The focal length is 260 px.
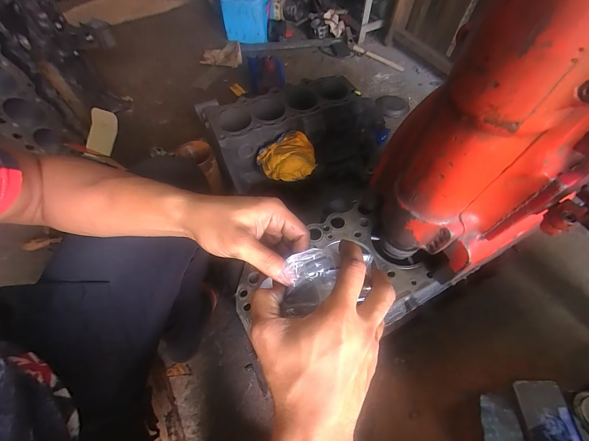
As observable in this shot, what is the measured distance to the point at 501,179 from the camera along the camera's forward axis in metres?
0.248

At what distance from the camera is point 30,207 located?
11.28 inches

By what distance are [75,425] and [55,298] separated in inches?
5.90

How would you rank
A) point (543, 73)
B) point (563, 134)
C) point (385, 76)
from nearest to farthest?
point (543, 73) < point (563, 134) < point (385, 76)

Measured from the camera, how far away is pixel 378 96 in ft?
3.698

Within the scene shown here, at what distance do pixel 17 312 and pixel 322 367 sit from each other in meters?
0.409

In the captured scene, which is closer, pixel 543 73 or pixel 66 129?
pixel 543 73

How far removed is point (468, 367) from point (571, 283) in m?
0.392

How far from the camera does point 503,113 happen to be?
0.181 meters

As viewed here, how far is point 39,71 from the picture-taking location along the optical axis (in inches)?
30.02

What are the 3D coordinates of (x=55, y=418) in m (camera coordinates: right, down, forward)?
(-0.238, 0.198, 0.260)

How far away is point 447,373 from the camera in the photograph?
0.599 m

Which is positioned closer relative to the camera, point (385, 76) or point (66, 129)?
point (66, 129)

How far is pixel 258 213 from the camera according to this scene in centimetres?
24.3

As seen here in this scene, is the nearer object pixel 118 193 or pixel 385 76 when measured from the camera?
pixel 118 193

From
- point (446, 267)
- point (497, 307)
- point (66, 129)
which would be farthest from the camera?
point (66, 129)

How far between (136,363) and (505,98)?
0.497 meters

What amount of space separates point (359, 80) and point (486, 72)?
44.41 inches

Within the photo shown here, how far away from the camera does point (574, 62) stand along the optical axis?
14.8 cm

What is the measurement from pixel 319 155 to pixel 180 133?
641 millimetres

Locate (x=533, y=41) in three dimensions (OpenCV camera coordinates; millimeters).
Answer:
(136, -102, 149)

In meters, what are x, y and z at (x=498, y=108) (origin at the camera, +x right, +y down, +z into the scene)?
(0.141, -0.078, 0.181)

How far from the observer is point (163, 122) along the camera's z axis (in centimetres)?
112.3
